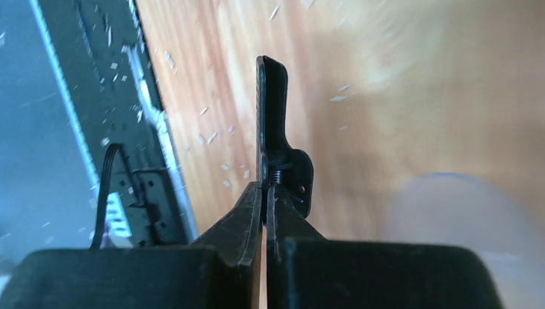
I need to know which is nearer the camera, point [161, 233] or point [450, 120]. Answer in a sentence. Of point [161, 233] and point [450, 120], the one in front from the camera's view is point [450, 120].
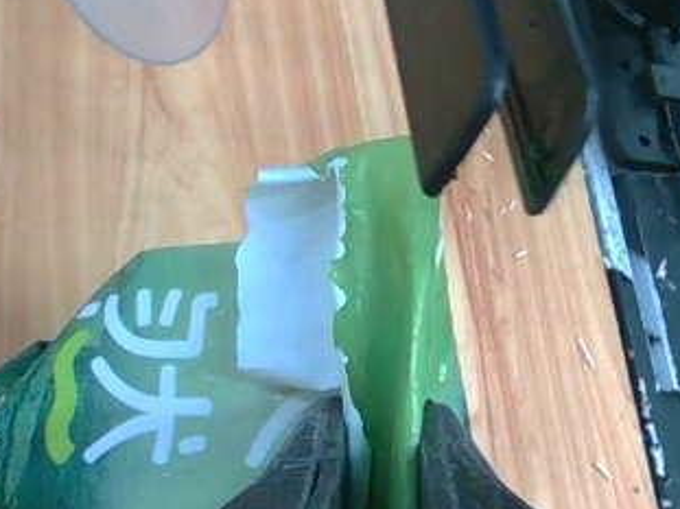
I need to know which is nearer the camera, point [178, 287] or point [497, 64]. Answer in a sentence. Of point [178, 287] and point [497, 64], the one in front from the camera's view is point [497, 64].
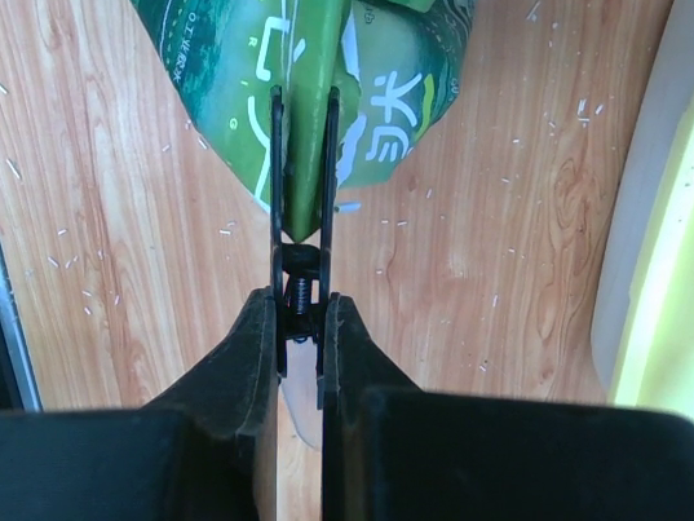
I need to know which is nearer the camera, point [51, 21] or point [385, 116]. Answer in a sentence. Of point [51, 21] and point [385, 116], the one in front from the camera's view is point [385, 116].
